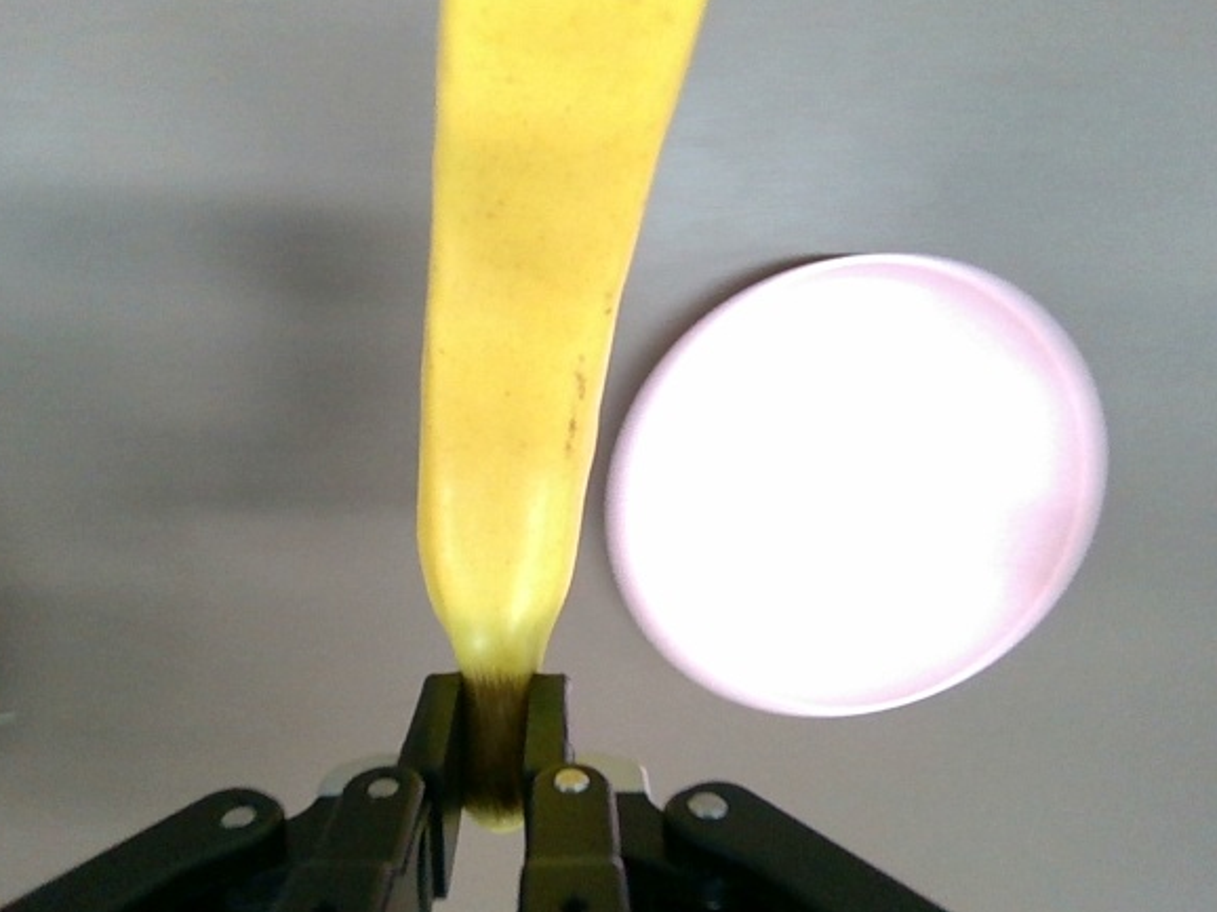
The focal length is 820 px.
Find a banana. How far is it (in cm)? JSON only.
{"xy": [571, 11], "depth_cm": 12.5}
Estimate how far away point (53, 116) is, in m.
0.305
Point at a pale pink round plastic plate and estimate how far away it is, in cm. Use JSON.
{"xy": [862, 462], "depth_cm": 33.9}
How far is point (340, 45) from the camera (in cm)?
30.3
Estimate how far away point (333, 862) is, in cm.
9.4
